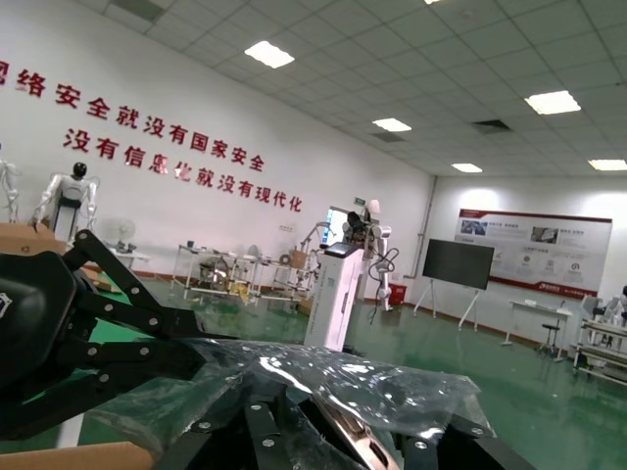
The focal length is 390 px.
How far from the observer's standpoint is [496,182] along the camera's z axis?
7.387m

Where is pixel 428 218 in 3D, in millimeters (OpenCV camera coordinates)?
(2458, -407, 8354)

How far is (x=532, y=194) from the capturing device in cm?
694.2

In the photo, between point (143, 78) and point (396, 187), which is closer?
point (143, 78)

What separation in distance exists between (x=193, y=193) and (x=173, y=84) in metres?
1.611

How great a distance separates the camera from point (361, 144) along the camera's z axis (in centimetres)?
744.4

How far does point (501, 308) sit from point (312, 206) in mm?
3916

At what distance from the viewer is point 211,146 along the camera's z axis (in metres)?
5.983

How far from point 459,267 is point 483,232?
2.669ft

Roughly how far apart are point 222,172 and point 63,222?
2450 mm

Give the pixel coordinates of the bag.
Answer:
[343, 382]

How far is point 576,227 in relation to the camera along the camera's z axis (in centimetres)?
639.8

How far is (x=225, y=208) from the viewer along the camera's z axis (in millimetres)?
6314

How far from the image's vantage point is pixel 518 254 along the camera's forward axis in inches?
273.36

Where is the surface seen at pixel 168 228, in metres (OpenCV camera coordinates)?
(-2.270, -0.137, 5.896)

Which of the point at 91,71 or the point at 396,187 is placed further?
the point at 396,187

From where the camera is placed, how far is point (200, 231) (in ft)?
20.151
